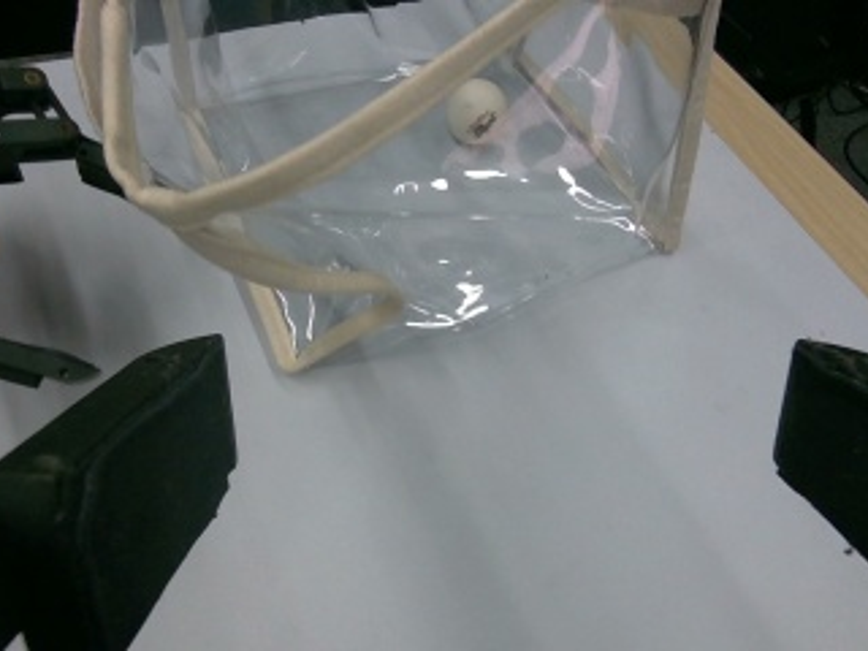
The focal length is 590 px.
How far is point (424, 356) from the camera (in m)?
0.31
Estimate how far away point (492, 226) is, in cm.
35.9
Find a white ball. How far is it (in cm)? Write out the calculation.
Pixel: (478, 101)
Endpoints: (448, 111), (505, 111)
Apparent size = 505 - 448 = 57 px
True size: about 4.0 cm
Depth = focal length * true size / apparent size = 590 * 4.0 / 57 = 41.4 cm
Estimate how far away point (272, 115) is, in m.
0.38
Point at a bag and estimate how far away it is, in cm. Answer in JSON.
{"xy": [419, 155], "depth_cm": 38.1}
